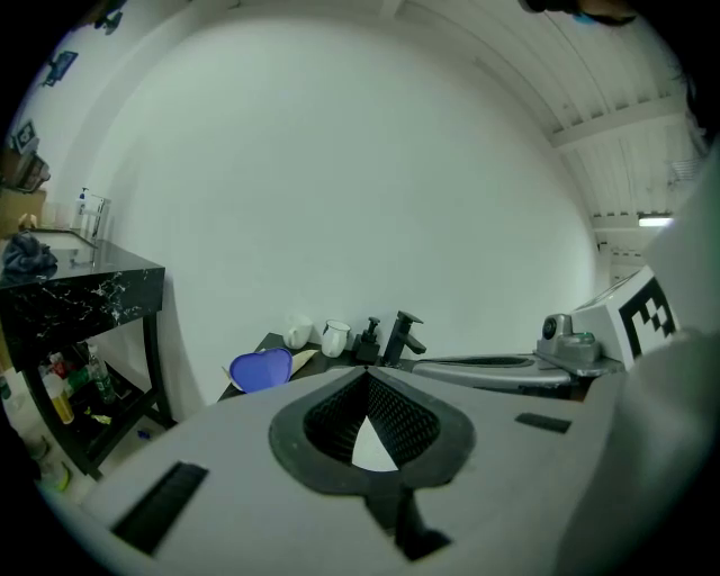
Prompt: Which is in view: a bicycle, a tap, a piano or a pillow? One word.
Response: Tap

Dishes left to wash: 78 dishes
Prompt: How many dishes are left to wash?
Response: There are 78 dishes left to wash.

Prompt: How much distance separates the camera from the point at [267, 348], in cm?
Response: About 39.6 cm

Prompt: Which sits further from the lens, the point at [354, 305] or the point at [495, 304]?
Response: The point at [495, 304]

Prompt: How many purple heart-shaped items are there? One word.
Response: One

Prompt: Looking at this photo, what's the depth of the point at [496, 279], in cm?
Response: About 63.5 cm

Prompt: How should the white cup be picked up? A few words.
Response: Gently, by its handle or sides

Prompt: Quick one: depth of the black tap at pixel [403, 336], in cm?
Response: About 48.8 cm

